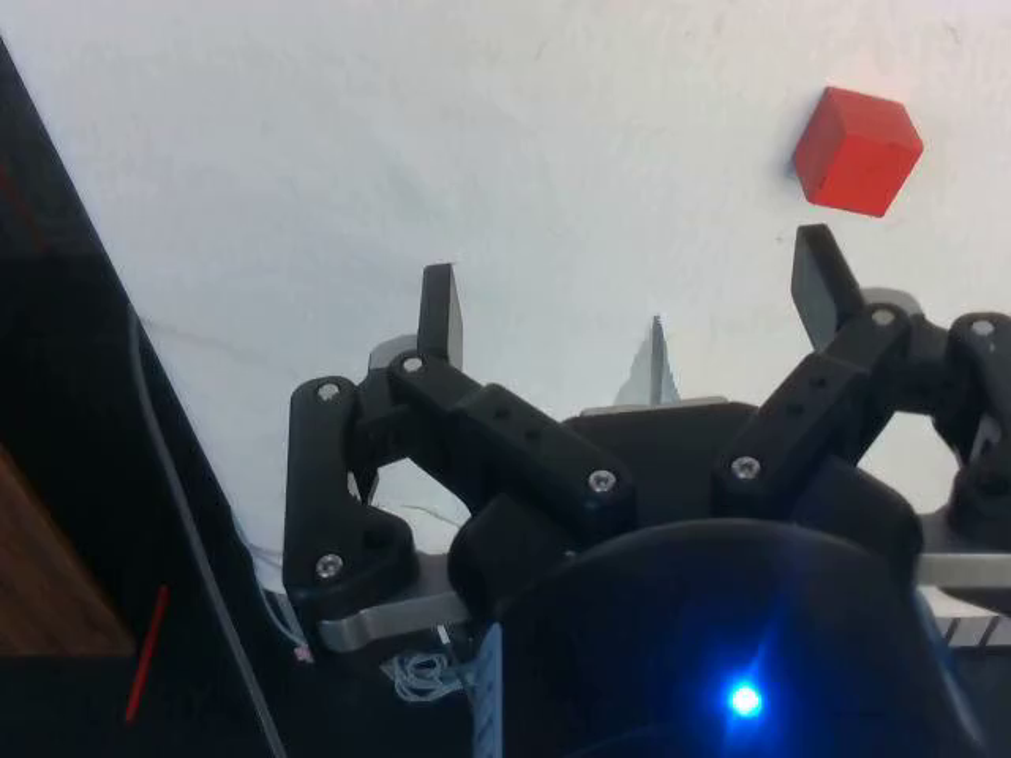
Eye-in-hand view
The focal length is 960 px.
Determine the physical width of the cube. (Unit: m) Return JSON. Answer: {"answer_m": 0.070}
